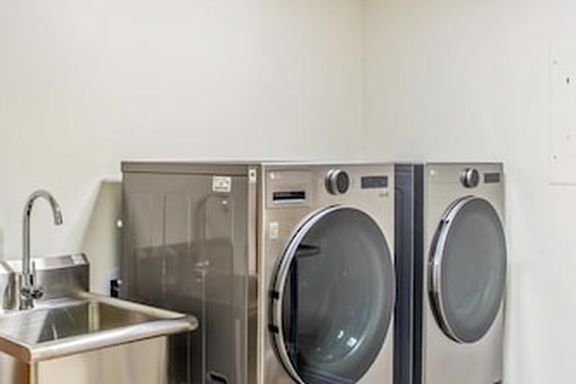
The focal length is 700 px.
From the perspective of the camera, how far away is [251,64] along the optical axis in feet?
10.5

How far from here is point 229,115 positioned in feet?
10.1

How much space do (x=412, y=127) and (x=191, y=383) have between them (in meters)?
1.89

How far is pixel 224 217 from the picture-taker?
212 centimetres

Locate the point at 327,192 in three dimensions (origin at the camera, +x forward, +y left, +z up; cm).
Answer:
(221, -12, -1)

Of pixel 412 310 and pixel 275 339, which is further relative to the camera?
pixel 412 310

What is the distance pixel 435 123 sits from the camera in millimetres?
3491

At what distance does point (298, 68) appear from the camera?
3.44 metres

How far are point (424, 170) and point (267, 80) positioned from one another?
959 mm

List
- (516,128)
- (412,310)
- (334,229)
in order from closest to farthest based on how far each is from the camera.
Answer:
(334,229)
(412,310)
(516,128)

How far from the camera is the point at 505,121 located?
324cm

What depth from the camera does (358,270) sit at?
2357mm

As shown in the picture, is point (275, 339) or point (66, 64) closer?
point (275, 339)

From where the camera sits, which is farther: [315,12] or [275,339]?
[315,12]

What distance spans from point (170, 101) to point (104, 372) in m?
1.30

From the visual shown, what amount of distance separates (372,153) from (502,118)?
0.73 meters

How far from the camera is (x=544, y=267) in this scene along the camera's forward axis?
122 inches

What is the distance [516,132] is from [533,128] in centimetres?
8

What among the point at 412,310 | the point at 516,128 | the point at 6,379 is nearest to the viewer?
the point at 6,379

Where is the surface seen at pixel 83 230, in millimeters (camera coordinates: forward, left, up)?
(2532, 745, -143)

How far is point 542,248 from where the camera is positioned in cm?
311

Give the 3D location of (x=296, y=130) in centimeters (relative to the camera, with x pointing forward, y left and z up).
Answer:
(344, -4, 29)

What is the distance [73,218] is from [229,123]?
34.5 inches
